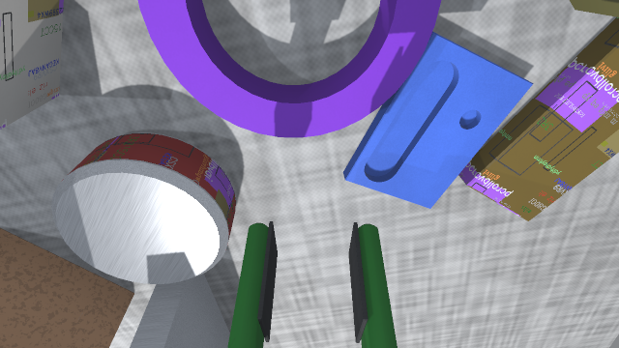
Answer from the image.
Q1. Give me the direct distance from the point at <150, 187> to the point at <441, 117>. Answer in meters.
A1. 0.144

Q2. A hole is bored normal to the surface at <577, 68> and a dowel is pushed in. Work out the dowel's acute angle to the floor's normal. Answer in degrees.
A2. 90

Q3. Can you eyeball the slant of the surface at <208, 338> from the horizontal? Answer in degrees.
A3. 90

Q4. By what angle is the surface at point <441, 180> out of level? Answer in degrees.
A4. 0

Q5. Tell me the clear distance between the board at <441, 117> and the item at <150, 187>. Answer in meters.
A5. 0.064

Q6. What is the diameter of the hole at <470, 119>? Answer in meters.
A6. 0.011

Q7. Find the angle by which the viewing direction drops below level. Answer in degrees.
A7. 56

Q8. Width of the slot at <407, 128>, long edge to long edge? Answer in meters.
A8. 0.019

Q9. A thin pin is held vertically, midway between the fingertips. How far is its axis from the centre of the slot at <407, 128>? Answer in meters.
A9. 0.056

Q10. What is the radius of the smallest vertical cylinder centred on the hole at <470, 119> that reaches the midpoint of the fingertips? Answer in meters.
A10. 0.087

